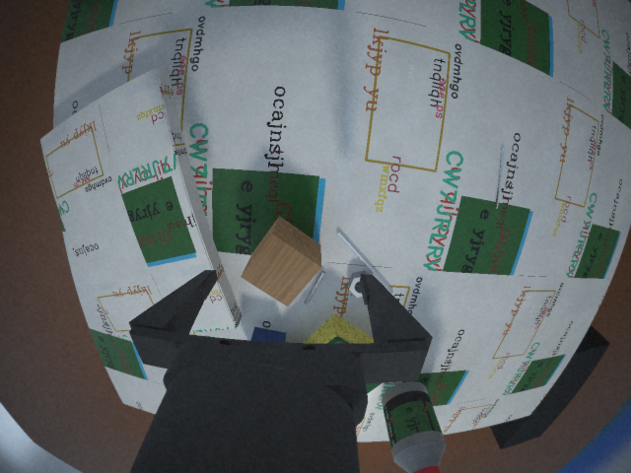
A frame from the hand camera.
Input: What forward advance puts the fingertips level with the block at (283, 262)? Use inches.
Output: roughly 0.6 in
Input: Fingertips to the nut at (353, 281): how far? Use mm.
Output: roughly 73 mm
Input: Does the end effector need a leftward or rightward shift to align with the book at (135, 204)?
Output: left
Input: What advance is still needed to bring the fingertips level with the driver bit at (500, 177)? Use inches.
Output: roughly 2.2 in
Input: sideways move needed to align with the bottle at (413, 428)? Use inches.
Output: right: 4.7 in
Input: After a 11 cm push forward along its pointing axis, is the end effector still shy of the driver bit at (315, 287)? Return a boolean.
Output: false
